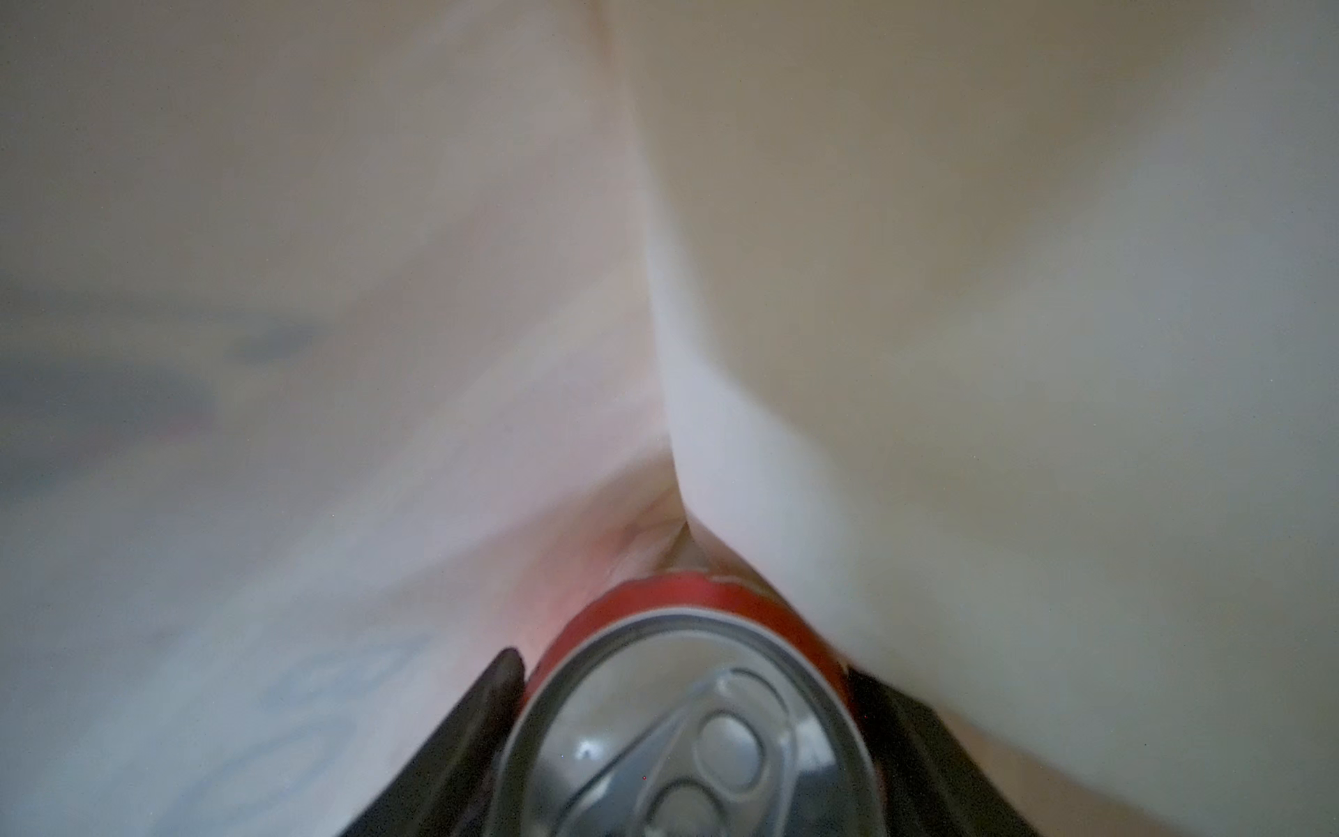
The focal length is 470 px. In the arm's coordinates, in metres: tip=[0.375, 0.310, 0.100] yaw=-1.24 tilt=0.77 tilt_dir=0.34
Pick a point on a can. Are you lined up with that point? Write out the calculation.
Can: pixel (689, 731)
Spot straight below the gripper: (681, 675)
Gap right in the image ≈ 0.002 m
Gap up in the image ≈ -0.002 m
Image right, in the arm's axes = (cos(yaw), sin(yaw)) = (cos(-1.24), sin(-1.24)) = (0.325, -0.946)
Image up, in the arm's axes = (-sin(yaw), cos(yaw)) = (0.946, 0.325)
Move = gap right × image right + gap up × image up = 0.002 × (0.325, -0.946) + (-0.002) × (0.946, 0.325) = (-0.001, -0.003) m
Goal = tip + move = (0.375, 0.310) + (-0.001, -0.003) = (0.374, 0.307) m
Length of the move = √((-0.001)² + (-0.003)²) = 0.003 m
Lined up (within 0.02 m)? 0.003 < 0.02, so yes
